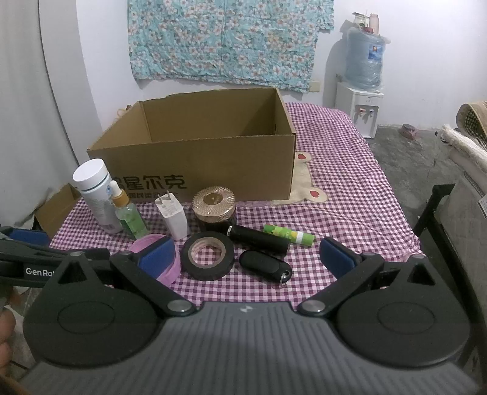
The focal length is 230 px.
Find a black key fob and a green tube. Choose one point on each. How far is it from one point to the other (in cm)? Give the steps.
Black key fob: at (264, 266), depth ≈ 26.2 cm
Green tube: at (288, 235), depth ≈ 29.3 cm
Difference in the image plane ≈ 4.6 cm
Depth difference = 29.3 - 26.2 = 3.1 cm
Distance = √(difference in the image plane² + depth difference²) = √(4.6² + 3.1²) = 5.5 cm
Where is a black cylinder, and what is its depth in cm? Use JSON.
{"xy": [259, 241], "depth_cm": 28.4}
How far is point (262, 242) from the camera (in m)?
0.282
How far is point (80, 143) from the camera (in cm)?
102.0
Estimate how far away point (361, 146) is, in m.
0.478
